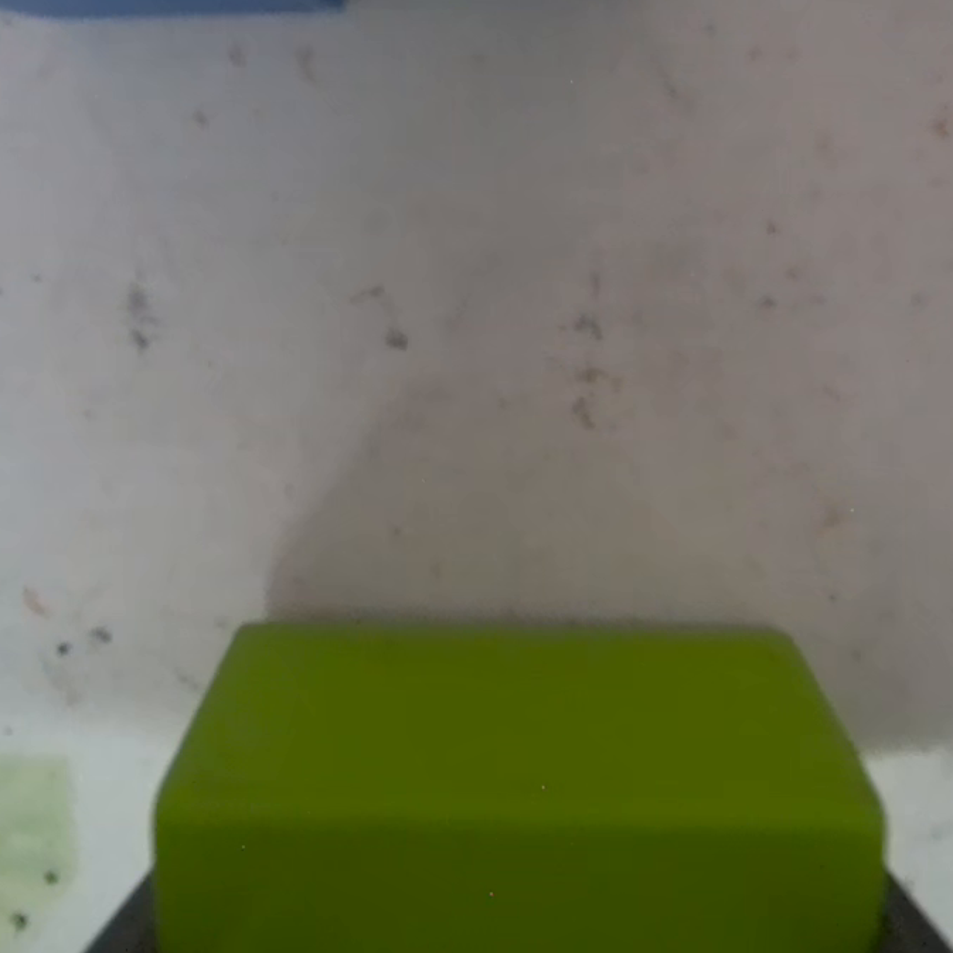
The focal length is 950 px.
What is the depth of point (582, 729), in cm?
8.6
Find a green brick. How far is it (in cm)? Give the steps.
Pixel: (517, 779)
Edges: (154, 863), (885, 865)
Size in pixels = √((885 - 154)² + (865 - 863)²) = 731 px
Actual size ≈ 5.9 cm
Depth = focal length · actual size / size in pixels = 950 · 5.9 / 731 = 7.7 cm
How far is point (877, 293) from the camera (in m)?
0.098
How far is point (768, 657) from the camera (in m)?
0.100
